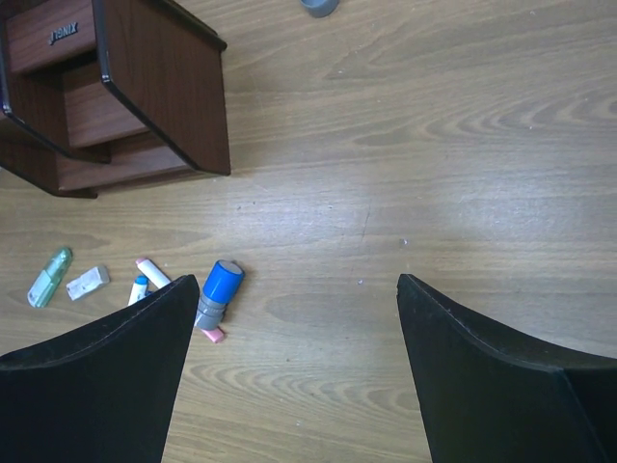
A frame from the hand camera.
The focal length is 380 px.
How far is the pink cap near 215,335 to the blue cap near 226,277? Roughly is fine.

approx 64 millimeters

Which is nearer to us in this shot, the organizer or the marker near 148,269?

Looks like the organizer.

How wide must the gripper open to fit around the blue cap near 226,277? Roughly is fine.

roughly 28 millimeters

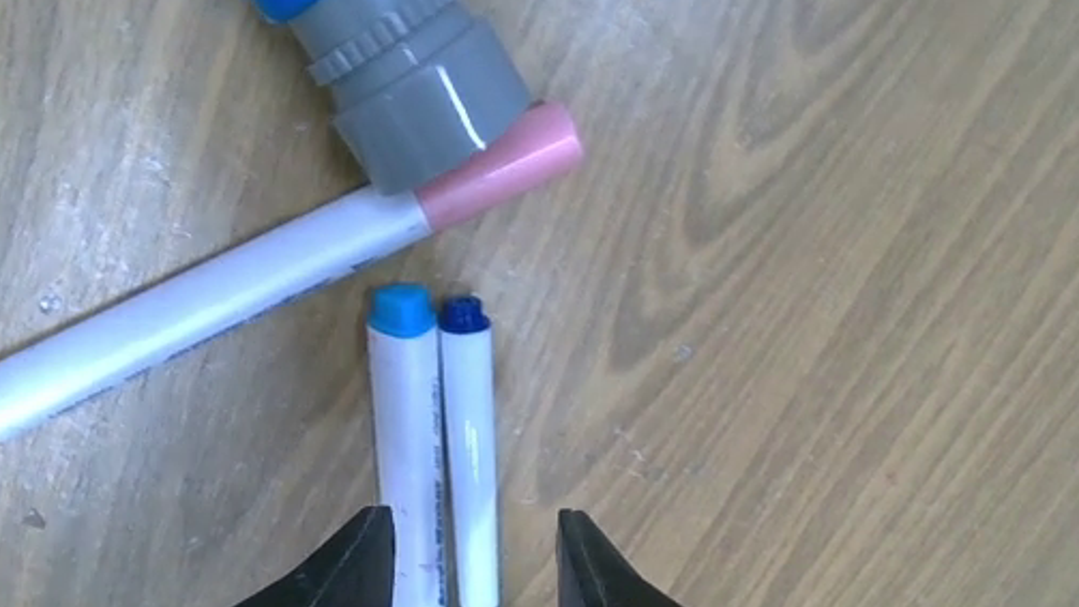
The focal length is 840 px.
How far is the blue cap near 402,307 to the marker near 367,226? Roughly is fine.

approx 16 millimeters

